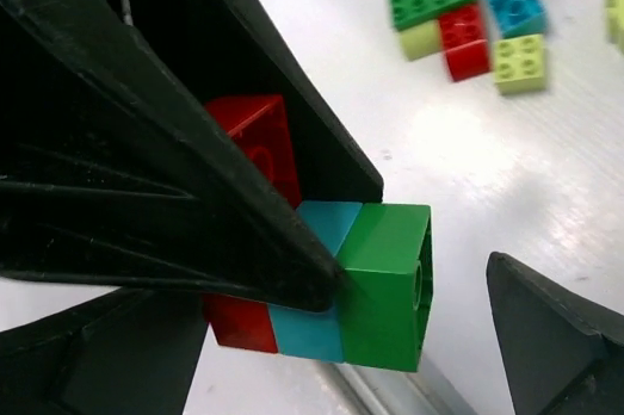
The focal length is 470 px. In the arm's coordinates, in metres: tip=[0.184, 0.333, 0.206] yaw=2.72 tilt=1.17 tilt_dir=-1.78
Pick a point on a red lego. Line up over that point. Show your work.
Red lego: pixel (463, 30)
Going straight down, the gripper lands at: (351, 263)
Error right in the image ≈ 0.000 m
Error up in the image ≈ 0.183 m
Image right, in the arm's axes = (cos(yaw), sin(yaw)) = (cos(2.72), sin(2.72)) = (-0.912, 0.409)
Image up, in the arm's axes = (-sin(yaw), cos(yaw)) = (-0.409, -0.912)
Move = error right · image right + error up · image up = 0.000 · (-0.912, 0.409) + 0.183 · (-0.409, -0.912) = (-0.075, -0.167) m
New position = tip + move = (0.184, 0.333) + (-0.075, -0.167) = (0.109, 0.166) m
Distance to move = √((-0.075)² + (-0.167)²) = 0.183 m
Lined up to begin with (within 0.02 m)? 0.183 ≥ 0.02, so no
